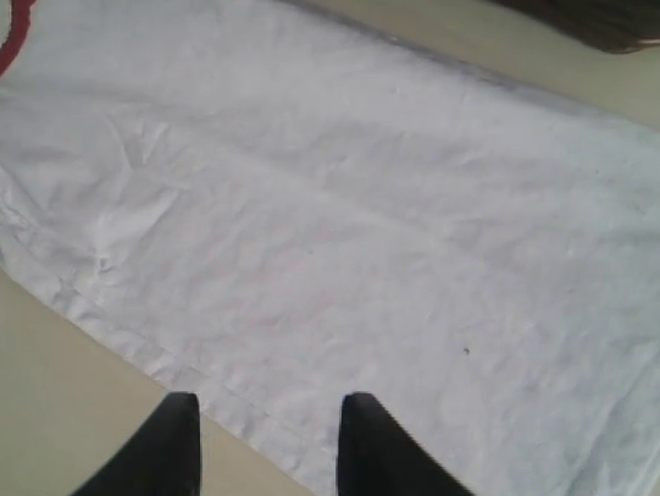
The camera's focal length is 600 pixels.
Query: Would you say the wicker basket @ 613,25 is left or right of the gripper?
[1] left [2] right
Result: [2] right
Query: State the up/down offset of the wicker basket @ 613,25 from the gripper's pointing line in the gripper's frame.
[1] down by 8 cm [2] up by 8 cm
Result: [2] up by 8 cm
Query: Give me the depth of the wicker basket @ 613,25.
[1] 30 cm [2] 144 cm [3] 14 cm [4] 66 cm
Result: [1] 30 cm
